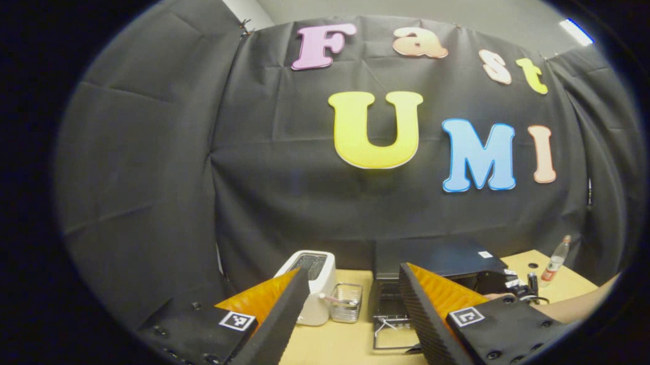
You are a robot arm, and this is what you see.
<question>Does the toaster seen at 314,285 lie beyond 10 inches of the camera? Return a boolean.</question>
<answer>true</answer>
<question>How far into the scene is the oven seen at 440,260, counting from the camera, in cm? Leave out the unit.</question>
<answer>39.8</answer>
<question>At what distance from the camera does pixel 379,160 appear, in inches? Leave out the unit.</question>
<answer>26.6</answer>
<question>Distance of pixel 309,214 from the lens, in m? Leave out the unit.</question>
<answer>0.744</answer>
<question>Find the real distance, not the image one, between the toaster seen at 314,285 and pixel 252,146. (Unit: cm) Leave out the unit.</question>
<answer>63.0</answer>
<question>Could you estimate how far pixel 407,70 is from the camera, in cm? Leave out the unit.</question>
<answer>65.4</answer>
